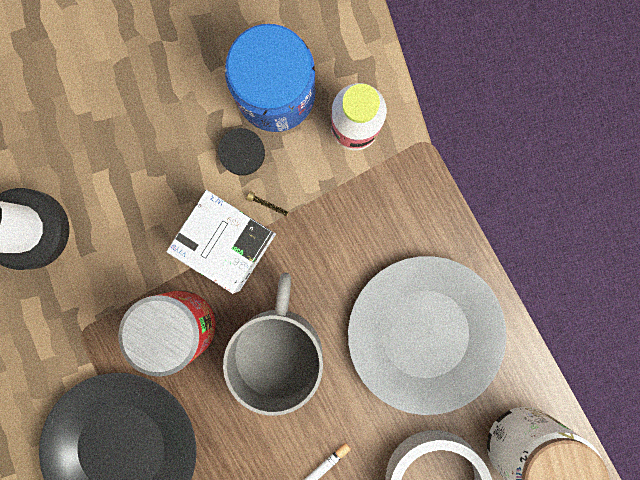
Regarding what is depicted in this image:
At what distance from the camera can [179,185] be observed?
843mm

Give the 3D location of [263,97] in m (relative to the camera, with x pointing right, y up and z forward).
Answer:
(-0.046, 0.116, 0.720)

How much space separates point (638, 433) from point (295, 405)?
43.00 inches

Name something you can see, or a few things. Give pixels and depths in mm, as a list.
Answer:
- bottle (357,116): 715 mm
- can (166,332): 718 mm

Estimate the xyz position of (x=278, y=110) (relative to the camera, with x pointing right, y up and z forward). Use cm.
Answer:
(-3.5, 10.8, 73.7)

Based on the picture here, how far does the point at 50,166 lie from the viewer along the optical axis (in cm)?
84.3

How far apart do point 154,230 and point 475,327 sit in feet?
1.042

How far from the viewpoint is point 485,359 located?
2.713 ft

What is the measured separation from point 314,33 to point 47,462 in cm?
47.5

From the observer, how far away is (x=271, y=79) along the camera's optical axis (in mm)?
721

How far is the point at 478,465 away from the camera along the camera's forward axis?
79.0cm

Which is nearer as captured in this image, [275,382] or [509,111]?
[275,382]

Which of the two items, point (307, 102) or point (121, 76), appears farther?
point (121, 76)

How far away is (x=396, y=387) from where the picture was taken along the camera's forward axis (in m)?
0.827

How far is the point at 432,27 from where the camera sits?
1.653 meters

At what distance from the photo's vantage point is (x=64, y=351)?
0.840m

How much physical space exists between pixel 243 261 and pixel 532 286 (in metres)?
0.993

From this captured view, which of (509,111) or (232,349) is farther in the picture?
(509,111)
